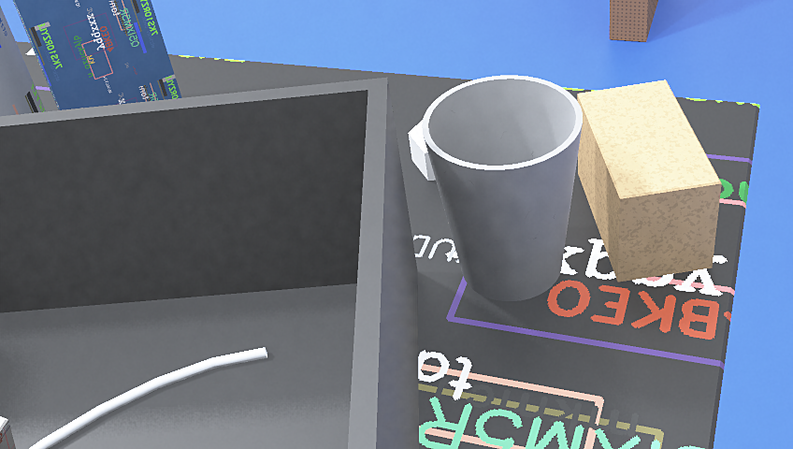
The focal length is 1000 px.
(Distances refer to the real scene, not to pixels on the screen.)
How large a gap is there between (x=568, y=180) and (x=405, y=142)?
0.565 feet

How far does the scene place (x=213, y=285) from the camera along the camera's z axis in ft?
1.703

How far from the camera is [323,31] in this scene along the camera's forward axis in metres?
2.382

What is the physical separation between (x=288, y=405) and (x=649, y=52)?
72.21 inches

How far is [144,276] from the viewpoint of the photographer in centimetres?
51.5

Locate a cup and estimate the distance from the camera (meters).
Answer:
(508, 200), 0.444 meters

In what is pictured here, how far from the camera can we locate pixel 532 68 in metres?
2.150

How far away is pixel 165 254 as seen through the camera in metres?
0.505

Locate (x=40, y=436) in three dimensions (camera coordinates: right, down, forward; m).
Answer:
(-0.166, 0.099, 0.467)

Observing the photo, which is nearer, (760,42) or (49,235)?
(49,235)

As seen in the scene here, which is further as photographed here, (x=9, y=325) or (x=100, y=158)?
(x=9, y=325)

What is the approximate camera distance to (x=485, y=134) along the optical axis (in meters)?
0.498

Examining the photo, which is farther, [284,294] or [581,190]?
[581,190]

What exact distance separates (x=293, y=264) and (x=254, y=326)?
0.121 feet

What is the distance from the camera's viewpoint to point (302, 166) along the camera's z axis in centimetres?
46.7

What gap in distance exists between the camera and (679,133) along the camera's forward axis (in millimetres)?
492

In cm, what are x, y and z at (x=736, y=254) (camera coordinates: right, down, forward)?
(17.1, 1.5, 50.3)

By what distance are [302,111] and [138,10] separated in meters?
0.154
